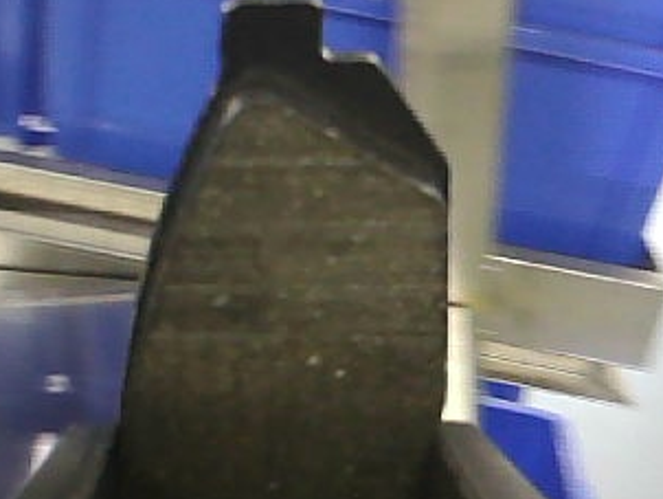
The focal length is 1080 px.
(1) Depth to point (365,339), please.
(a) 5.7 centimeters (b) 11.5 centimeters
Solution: b
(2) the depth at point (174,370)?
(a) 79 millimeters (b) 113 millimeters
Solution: b
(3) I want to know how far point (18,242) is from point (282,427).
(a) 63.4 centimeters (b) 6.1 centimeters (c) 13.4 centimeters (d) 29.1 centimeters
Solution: a
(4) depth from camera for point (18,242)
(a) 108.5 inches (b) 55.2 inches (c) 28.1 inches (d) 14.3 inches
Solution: c
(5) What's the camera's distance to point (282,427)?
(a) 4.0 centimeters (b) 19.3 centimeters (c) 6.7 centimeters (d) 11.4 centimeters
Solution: d
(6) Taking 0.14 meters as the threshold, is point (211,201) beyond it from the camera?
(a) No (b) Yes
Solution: a
